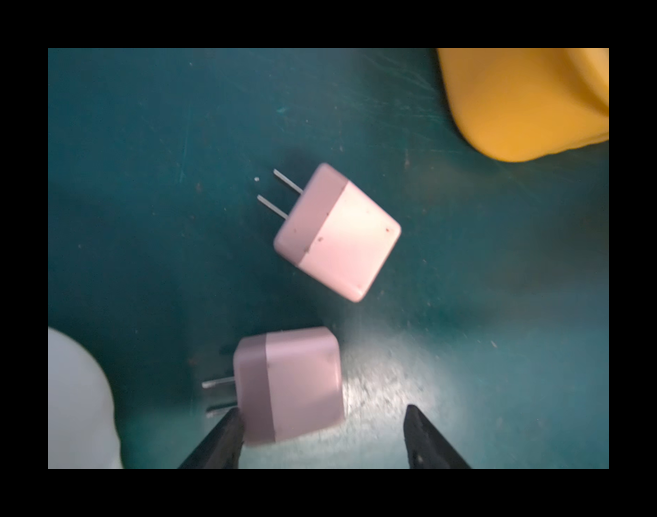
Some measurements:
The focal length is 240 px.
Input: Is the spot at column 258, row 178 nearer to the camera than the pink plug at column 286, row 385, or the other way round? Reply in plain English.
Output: The pink plug at column 286, row 385 is closest.
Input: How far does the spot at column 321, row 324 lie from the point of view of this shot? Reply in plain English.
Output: The spot at column 321, row 324 sits about 123 millimeters away.
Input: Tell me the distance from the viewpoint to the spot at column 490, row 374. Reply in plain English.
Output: 143 millimeters, roughly.
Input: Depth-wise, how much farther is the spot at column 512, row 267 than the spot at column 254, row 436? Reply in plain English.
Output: It's 52 millimeters deeper.
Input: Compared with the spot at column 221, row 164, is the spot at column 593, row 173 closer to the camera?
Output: No.
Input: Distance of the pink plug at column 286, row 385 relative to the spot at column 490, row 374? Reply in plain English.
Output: Just about 127 millimeters.
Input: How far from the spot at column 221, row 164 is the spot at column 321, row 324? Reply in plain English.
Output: ~89 millimeters
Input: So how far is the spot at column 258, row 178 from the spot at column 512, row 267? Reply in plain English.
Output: Roughly 154 millimeters.
